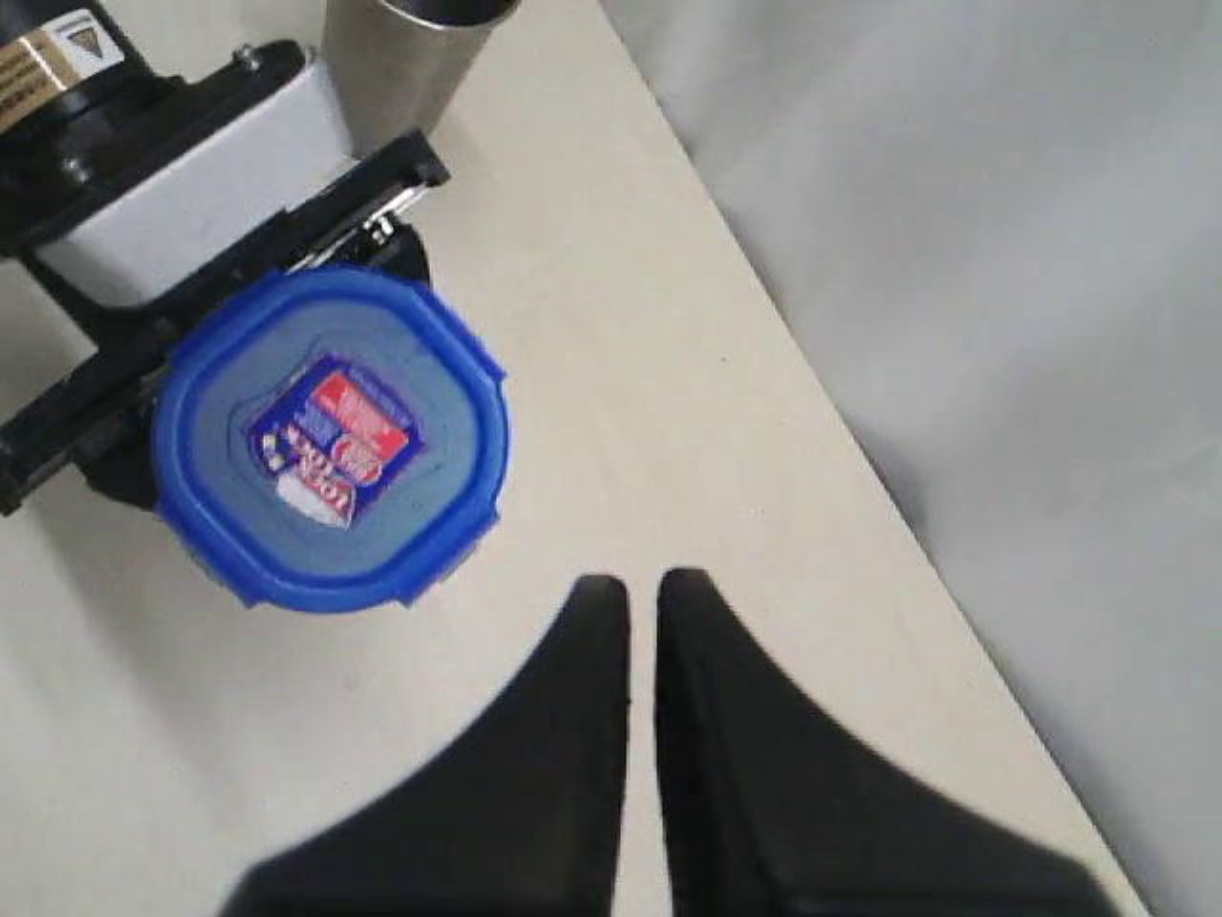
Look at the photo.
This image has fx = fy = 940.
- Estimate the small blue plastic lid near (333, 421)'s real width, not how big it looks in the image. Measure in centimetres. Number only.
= 7.8
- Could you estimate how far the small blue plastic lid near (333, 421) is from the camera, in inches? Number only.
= 8.6
